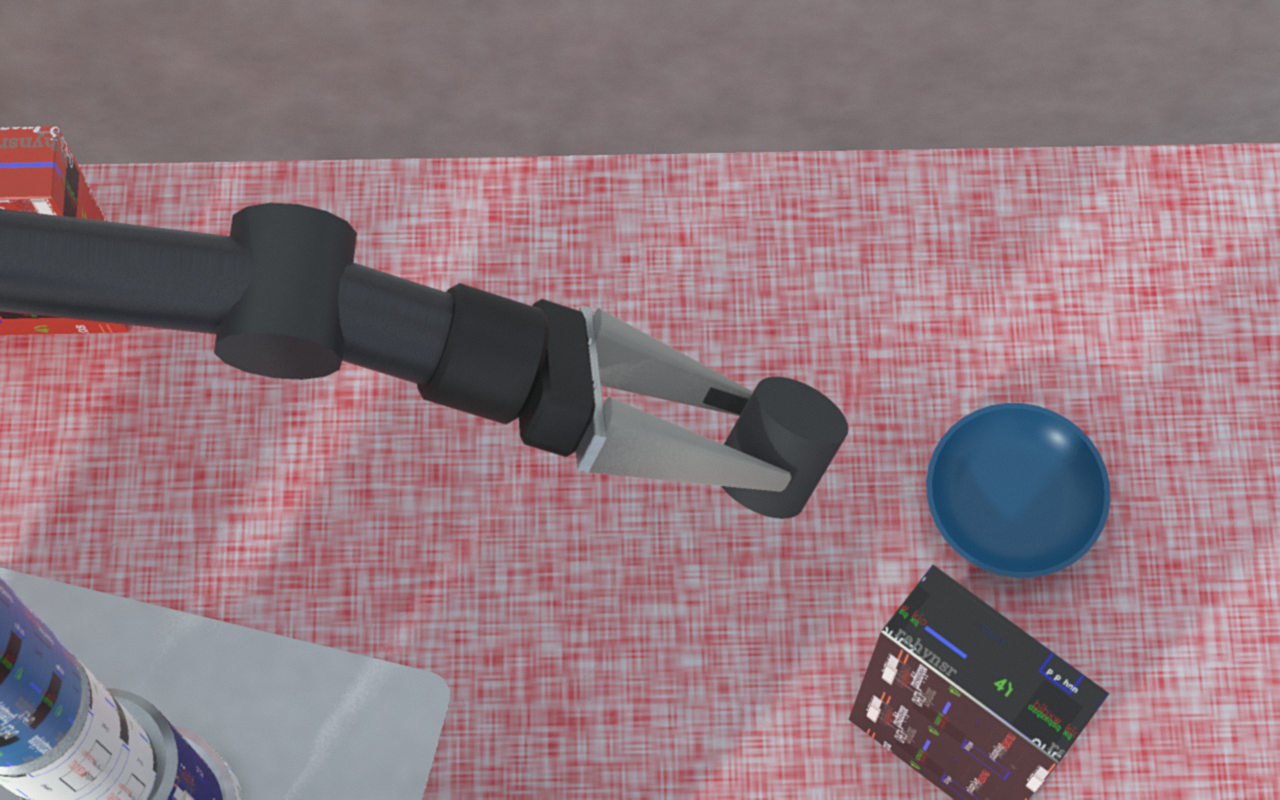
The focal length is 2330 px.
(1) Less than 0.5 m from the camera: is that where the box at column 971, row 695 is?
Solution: no
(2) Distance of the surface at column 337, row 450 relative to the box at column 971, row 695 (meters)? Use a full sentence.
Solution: In the real scene, the box at column 971, row 695 and the surface at column 337, row 450 are separated by 0.382 m, point to point.
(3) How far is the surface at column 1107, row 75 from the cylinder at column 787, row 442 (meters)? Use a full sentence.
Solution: Between the surface at column 1107, row 75 and the cylinder at column 787, row 442, the distance is 0.595 m.
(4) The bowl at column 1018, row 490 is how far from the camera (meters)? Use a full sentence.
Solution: The bowl at column 1018, row 490 lies at roughly 1.186 m from the camera.
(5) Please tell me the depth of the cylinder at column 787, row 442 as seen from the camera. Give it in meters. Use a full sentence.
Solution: The estimated depth of the cylinder at column 787, row 442 from the camera is 1.063 m.
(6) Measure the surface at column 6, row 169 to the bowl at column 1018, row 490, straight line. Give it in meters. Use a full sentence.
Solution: A straight line from the surface at column 6, row 169 to the bowl at column 1018, row 490 would be 0.520 m long.
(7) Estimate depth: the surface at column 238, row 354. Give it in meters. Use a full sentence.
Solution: From the lens, the surface at column 238, row 354 is about 1.011 m away.
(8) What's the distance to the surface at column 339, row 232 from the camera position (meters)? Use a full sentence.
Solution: The distance between the camera and the surface at column 339, row 232 comes out to 1.014 m.
